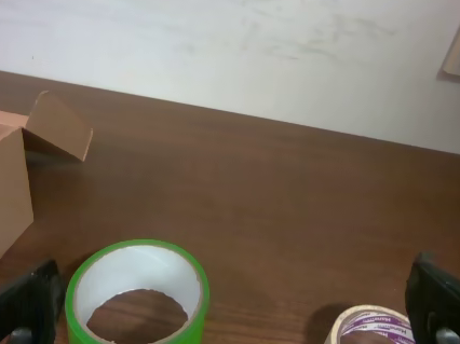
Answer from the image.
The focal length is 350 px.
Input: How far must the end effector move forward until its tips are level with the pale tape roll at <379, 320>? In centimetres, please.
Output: Approx. 12.2 centimetres.
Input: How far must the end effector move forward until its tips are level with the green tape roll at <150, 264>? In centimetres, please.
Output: Approx. 13.0 centimetres.
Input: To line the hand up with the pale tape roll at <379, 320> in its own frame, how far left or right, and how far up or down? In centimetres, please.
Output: 11.3 centimetres to the right, 16.5 centimetres down.
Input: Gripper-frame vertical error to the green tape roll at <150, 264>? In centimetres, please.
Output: 11.6 centimetres down.
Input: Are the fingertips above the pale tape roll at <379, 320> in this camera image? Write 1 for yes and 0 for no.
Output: 1.
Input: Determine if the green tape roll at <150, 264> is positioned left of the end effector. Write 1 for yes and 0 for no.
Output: 1
